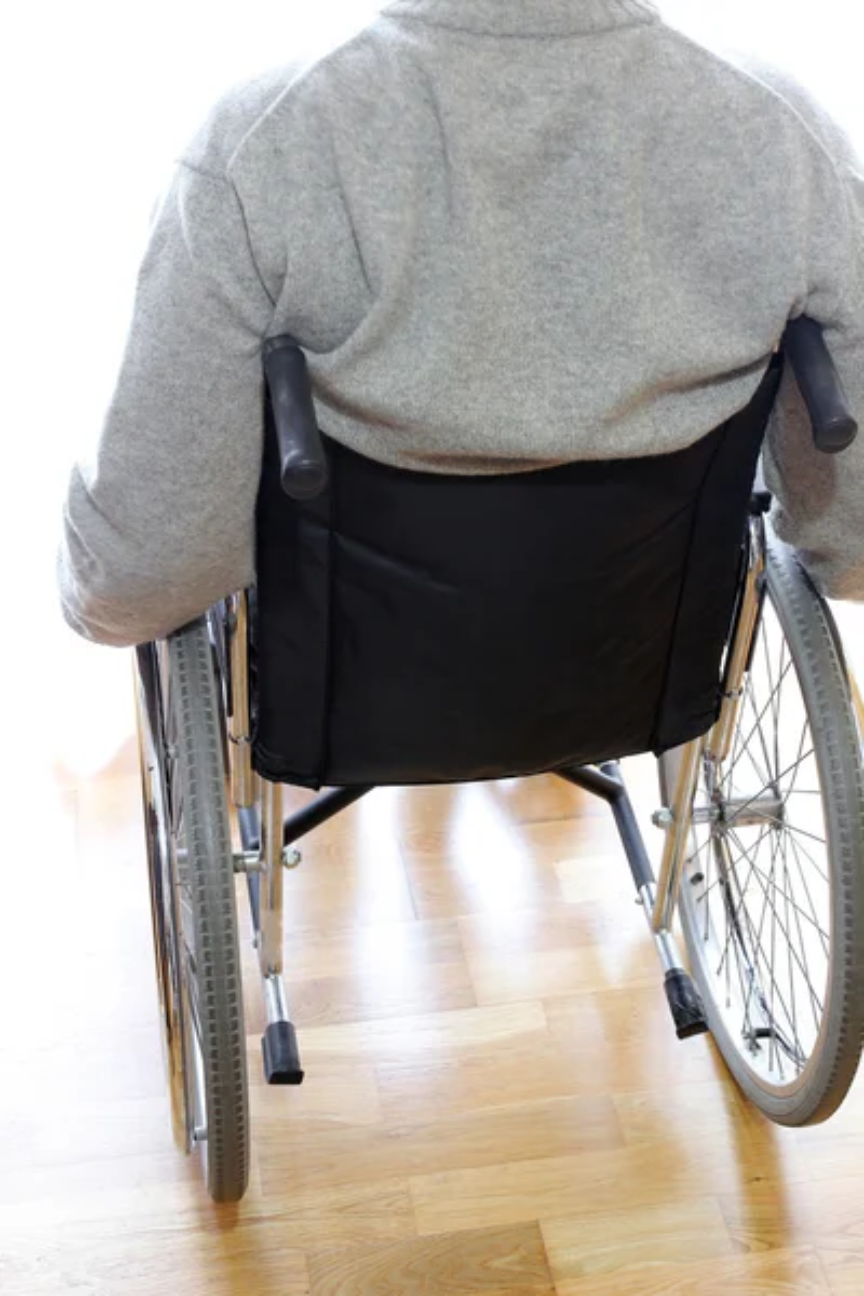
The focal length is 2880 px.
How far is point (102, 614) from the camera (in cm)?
243.2
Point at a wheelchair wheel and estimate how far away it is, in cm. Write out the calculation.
Location: (195, 906)
Opposite edges: (173, 638), (221, 1199)
Span in the image = sqrt((221 - 173)**2 + (1199 - 638)**2) = 563 px
Actual span ~ 51.1 cm
Distance = focal length * actual span / span in the image = 2880 * 51.1 / 563 = 261.4 cm
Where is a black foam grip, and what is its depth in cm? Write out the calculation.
Location: (294, 420)
Opposite edges: (279, 338), (307, 497)
Span in the image = sqrt((307 - 279)**2 + (497 - 338)**2) = 161 px
Actual span ~ 12.3 cm
Distance = focal length * actual span / span in the image = 2880 * 12.3 / 161 = 220.0 cm
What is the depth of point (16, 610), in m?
3.67
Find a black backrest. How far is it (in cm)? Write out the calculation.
Location: (497, 612)
Opposite edges: (260, 668), (739, 551)
Span in the image = sqrt((739 - 260)**2 + (668 - 551)**2) = 493 px
Actual span ~ 41.8 cm
Distance = focal length * actual span / span in the image = 2880 * 41.8 / 493 = 244.2 cm
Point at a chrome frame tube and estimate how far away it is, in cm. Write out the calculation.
Location: (713, 739)
Opposite edges: (657, 934), (761, 519)
Span in the image = sqrt((761 - 657)**2 + (934 - 519)**2) = 428 px
Actual span ~ 41.6 cm
Distance = focal length * actual span / span in the image = 2880 * 41.6 / 428 = 279.9 cm
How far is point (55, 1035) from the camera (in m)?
3.01
